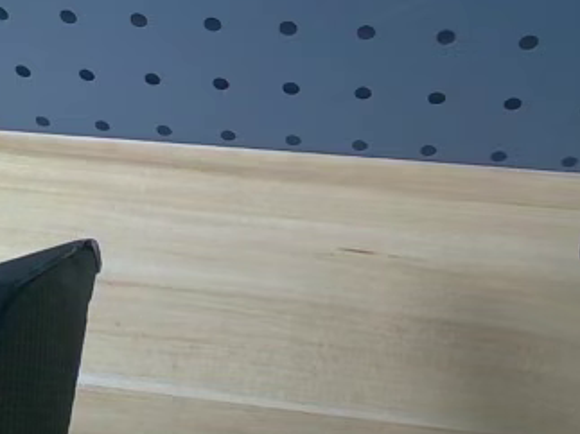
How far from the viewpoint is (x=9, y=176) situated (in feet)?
0.802

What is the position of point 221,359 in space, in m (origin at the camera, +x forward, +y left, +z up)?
(0.191, 0.018, -0.038)

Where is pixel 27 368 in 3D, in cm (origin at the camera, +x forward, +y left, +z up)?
(7.6, 2.8, -1.6)

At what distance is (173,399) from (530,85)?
140 mm

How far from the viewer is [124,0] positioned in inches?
8.45

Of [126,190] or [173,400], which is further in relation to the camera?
[126,190]

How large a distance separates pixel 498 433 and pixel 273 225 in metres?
0.091

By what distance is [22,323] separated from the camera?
0.249ft

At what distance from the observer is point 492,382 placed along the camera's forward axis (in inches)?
7.24

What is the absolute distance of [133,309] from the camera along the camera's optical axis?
0.203m

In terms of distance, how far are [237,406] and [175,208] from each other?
0.247 feet

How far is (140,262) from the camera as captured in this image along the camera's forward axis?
21.6 cm

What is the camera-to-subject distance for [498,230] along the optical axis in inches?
8.72

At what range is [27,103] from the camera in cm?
24.9

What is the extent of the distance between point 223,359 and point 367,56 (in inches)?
3.94

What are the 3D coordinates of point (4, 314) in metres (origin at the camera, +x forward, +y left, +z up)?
(0.073, 0.030, -0.010)

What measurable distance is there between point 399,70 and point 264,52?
0.042 meters

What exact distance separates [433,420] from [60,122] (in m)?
0.165

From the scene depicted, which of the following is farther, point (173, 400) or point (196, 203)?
point (196, 203)

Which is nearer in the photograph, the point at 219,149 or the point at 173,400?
the point at 173,400

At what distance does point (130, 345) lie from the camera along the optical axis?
195 millimetres
